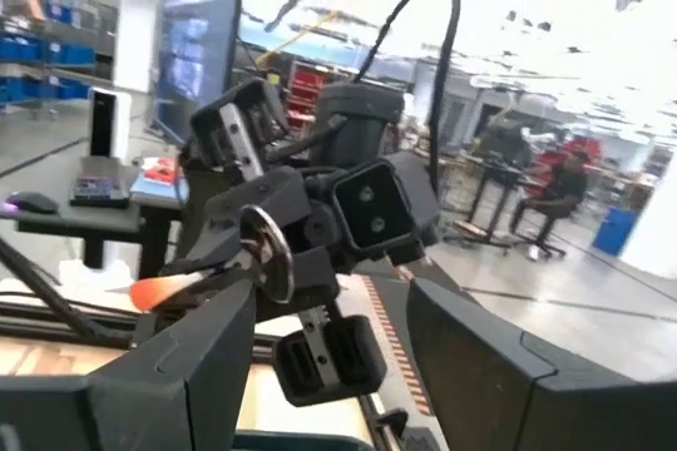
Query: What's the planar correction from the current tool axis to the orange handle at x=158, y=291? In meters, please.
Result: Aligning the claw with the orange handle at x=158, y=291 in the tool frame takes 0.080 metres left and 0.047 metres down.
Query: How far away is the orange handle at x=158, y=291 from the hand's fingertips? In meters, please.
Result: The fingertips are 0.128 metres from the orange handle at x=158, y=291.
